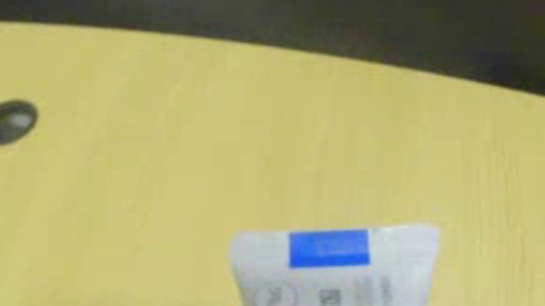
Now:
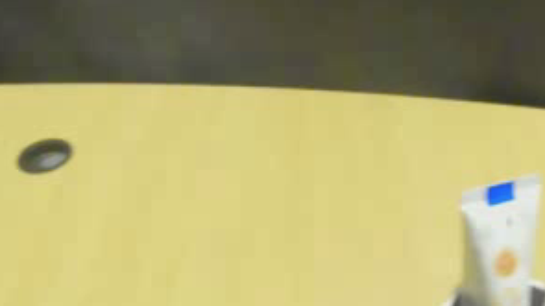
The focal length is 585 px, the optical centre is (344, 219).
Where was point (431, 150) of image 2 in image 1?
[451, 148]
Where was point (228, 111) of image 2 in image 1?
[221, 81]
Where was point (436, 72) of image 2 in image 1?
[477, 52]
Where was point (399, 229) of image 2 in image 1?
hidden
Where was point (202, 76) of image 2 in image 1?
[208, 25]
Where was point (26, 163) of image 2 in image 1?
out of view
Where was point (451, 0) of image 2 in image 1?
out of view
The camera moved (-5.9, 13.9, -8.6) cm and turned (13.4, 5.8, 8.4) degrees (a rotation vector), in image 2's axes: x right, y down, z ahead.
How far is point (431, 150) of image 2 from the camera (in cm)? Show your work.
In image 1: (451, 148)
Lens distortion: too large to triangulate
Depth by eye ≈ 61.3 cm
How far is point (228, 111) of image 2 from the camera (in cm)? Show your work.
In image 1: (221, 81)
Lens distortion: too large to triangulate
Depth by eye ≈ 65.1 cm
